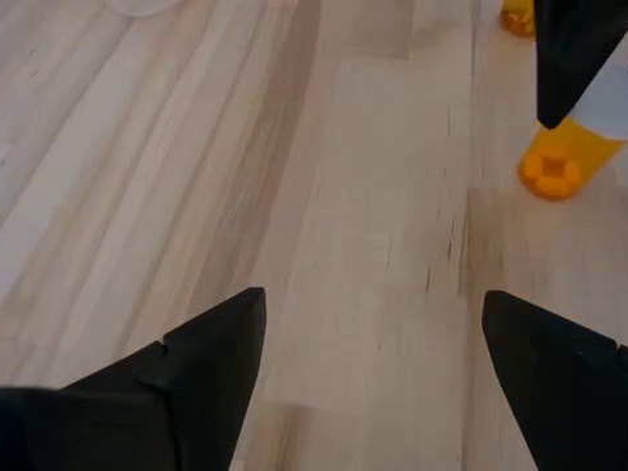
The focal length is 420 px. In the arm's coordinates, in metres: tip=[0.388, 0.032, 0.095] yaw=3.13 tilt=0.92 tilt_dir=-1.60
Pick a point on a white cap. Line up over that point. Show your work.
White cap: pixel (616, 110)
Where the gripper would land: (361, 401)
Error right in the image ≈ 0.122 m
Error up in the image ≈ 0.118 m
Image right, in the arm's axes = (cos(yaw), sin(yaw)) = (cos(3.13), sin(3.13)) = (-1.000, 0.012)
Image up, in the arm's axes = (-sin(yaw), cos(yaw)) = (-0.012, -1.000)
Move = error right × image right + error up × image up = 0.122 × (-1.000, 0.012) + 0.118 × (-0.012, -1.000) = (-0.123, -0.117) m
Target = tip + move = (0.388, 0.032) + (-0.123, -0.117) = (0.265, -0.085) m
Distance to move = √((-0.123)² + (-0.117)²) = 0.170 m
Already lined up (within 0.02 m)? 0.170 ≥ 0.02, so no
